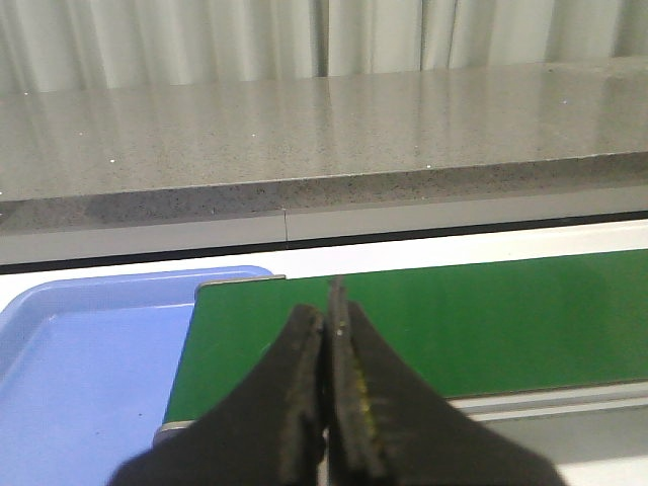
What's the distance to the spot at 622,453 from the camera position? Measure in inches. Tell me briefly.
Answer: Roughly 13.8 inches.
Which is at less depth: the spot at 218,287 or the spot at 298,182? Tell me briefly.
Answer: Closer: the spot at 218,287
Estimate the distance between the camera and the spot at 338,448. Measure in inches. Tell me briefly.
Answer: 3.2 inches, roughly.
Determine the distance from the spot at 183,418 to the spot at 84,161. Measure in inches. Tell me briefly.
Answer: Around 18.8 inches, point to point.
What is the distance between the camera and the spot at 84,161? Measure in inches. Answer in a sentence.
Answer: The depth is 26.3 inches.
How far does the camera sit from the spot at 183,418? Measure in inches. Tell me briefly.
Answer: Maybe 12.0 inches.
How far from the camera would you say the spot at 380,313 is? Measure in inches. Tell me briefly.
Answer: Maybe 15.3 inches.
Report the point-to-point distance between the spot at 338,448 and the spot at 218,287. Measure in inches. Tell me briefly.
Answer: Estimated: 14.2 inches.
